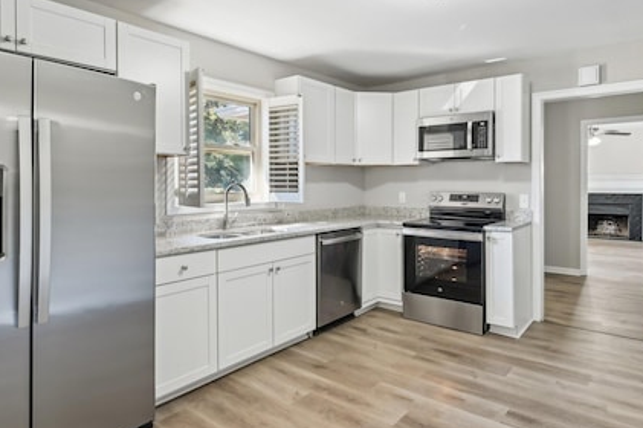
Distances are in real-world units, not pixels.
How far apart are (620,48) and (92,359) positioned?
432cm

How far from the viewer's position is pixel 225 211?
3566mm

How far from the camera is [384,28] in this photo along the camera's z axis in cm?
312

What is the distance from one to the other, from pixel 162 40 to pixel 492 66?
307 cm

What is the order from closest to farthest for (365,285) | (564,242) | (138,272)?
(138,272)
(365,285)
(564,242)

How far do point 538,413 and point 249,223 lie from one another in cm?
261

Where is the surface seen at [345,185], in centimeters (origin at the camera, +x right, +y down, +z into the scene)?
(31, -34, 487)

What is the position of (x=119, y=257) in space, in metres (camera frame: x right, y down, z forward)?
(-0.97, 0.20, 2.16)

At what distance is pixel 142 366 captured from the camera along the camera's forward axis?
7.59 ft

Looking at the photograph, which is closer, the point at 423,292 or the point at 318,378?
the point at 318,378

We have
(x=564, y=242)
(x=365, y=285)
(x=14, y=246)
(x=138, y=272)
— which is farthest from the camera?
(x=564, y=242)

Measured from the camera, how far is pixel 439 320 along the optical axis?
380 centimetres

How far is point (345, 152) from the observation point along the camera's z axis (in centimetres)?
441

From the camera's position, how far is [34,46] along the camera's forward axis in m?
2.22

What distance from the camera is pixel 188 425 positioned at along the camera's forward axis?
2.45m

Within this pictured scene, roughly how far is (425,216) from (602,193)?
6.49 metres

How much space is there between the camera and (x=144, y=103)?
221 cm

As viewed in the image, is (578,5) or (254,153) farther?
(254,153)

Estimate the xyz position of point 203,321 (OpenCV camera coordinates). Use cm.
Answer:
(-72, 66, 276)

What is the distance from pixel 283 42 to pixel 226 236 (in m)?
1.68

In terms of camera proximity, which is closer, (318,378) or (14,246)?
(14,246)

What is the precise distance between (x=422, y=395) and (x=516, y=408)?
554 millimetres

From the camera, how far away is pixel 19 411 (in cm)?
193
